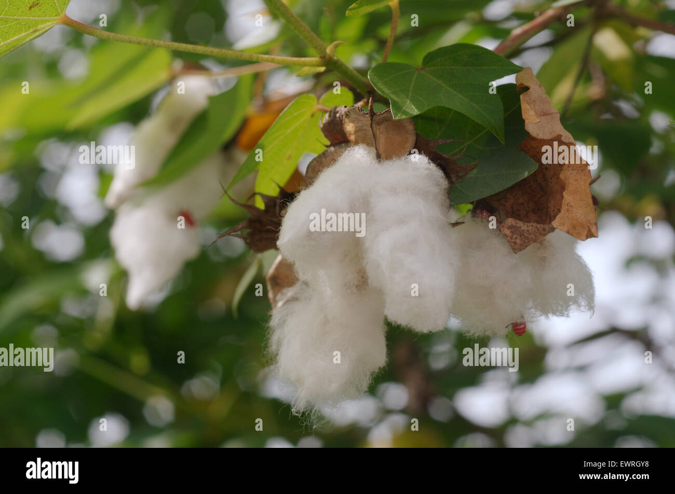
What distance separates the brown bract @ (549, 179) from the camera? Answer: 23.2 centimetres
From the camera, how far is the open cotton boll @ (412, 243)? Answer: 21.3 centimetres
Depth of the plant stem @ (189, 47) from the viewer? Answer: 23.3 centimetres
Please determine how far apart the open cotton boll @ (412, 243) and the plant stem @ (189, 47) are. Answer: 8.1 centimetres
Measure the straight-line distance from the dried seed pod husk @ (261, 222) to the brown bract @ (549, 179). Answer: 8.5 centimetres
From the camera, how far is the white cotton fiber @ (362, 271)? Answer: 23.3 centimetres
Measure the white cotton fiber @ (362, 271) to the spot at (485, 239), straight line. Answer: 3.7 centimetres
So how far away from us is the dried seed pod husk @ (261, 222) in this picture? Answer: 25.9 centimetres
